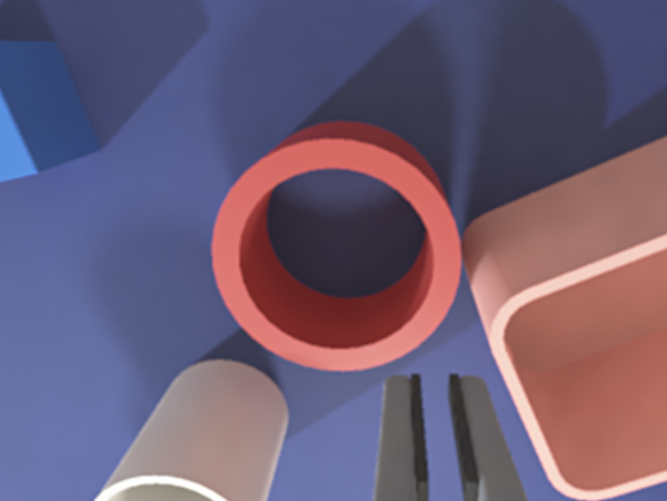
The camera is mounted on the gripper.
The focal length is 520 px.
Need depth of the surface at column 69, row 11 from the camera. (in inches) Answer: 9.0 inches
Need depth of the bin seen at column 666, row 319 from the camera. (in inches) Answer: 9.6 inches
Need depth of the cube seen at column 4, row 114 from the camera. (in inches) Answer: 7.8 inches
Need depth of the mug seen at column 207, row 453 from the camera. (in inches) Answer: 8.7 inches
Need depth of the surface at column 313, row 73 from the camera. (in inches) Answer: 8.9 inches
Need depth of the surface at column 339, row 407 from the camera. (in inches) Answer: 11.3 inches
